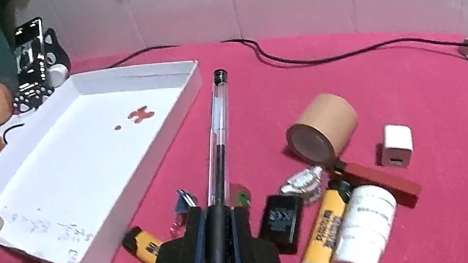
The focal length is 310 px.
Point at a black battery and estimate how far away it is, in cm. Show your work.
Location: (282, 222)
Opposite edges: (261, 219), (300, 225)
Apparent span = √((300 − 261)² + (225 − 219)²) = 39 px
True span ≈ 2.9 cm
Depth = focal length × true span / apparent span = 310 × 2.9 / 39 = 23.1 cm
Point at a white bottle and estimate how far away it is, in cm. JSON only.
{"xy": [363, 232], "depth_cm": 17.4}
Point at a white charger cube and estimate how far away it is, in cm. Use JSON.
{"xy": [398, 147], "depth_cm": 22.6}
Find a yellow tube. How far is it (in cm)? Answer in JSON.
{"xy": [326, 230], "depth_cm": 20.6}
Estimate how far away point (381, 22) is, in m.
0.42
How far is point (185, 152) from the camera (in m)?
0.33
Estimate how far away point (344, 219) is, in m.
0.19
